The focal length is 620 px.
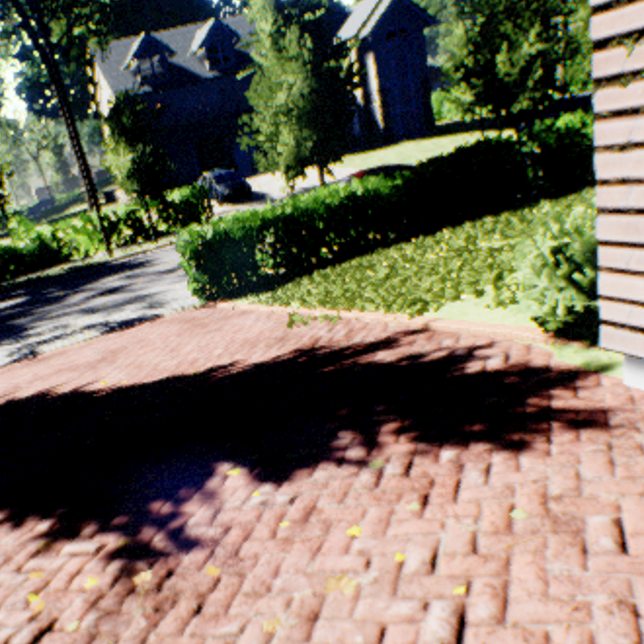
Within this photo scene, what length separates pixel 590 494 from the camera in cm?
365

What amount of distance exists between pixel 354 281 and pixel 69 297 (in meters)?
11.9

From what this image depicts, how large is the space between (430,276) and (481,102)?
1317 cm

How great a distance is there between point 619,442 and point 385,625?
2.07 m

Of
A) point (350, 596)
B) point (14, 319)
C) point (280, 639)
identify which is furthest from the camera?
point (14, 319)

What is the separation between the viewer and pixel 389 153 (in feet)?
140

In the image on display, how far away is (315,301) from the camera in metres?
11.1

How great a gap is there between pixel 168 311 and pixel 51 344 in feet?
9.63

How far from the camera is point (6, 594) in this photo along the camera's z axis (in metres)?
3.55

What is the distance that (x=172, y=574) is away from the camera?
3.49 metres

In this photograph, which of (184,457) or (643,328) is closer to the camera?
(643,328)

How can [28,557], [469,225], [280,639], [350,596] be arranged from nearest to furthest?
[280,639] → [350,596] → [28,557] → [469,225]

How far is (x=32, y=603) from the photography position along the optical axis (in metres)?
3.41

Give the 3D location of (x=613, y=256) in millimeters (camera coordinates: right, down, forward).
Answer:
(1847, -399, 4507)

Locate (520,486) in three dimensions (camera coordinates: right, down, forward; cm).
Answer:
(113, 98, 383)

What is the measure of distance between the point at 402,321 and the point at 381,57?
40.1 metres

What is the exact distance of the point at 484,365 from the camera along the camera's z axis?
5.79m

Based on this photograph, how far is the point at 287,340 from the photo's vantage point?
848cm

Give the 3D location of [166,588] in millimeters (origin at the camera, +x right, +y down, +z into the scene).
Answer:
(-896, 1534, 3374)

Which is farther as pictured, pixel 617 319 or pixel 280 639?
pixel 617 319

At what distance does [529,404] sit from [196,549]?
105 inches

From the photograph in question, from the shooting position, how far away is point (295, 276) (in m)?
15.5

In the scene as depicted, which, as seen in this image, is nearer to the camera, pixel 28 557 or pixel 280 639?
pixel 280 639
